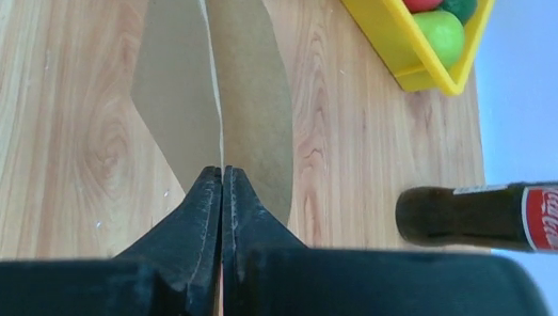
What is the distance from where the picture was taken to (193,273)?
71 mm

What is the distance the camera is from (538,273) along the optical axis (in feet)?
2.086

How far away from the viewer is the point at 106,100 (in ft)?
0.983

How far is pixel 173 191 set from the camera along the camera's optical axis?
0.330 metres

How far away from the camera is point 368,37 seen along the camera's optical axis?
507 mm

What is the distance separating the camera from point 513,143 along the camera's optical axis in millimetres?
670

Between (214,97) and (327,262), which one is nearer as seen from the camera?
(327,262)

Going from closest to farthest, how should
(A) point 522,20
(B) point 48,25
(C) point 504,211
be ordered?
(B) point 48,25, (C) point 504,211, (A) point 522,20

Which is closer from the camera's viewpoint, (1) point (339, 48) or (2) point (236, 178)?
(2) point (236, 178)

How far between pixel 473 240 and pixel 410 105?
0.561 ft

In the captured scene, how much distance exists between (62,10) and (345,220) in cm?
31.3

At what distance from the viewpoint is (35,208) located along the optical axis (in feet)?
0.863

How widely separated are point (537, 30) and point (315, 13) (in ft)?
1.232

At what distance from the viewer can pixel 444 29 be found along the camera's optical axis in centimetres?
49.4

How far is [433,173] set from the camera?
1.897 ft

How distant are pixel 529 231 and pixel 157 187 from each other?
0.316 meters

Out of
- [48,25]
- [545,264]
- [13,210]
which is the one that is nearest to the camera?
[13,210]

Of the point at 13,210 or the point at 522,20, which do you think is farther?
the point at 522,20

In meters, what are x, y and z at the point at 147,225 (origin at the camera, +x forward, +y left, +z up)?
(0.314, 0.092, -0.047)

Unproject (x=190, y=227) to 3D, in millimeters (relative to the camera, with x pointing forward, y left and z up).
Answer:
(95, 19, -15)

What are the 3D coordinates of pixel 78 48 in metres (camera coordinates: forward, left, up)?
(0.289, 0.134, 0.073)

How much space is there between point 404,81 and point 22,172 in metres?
0.415

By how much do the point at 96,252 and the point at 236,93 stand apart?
201mm
